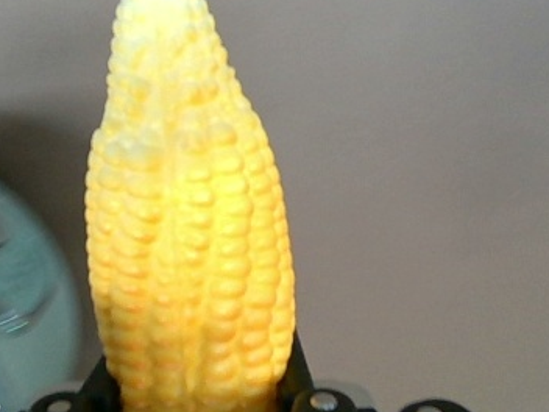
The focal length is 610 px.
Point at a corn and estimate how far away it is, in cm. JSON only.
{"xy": [191, 266], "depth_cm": 11.5}
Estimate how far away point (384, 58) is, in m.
0.385
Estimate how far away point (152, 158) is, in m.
0.115
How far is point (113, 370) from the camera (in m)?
0.129
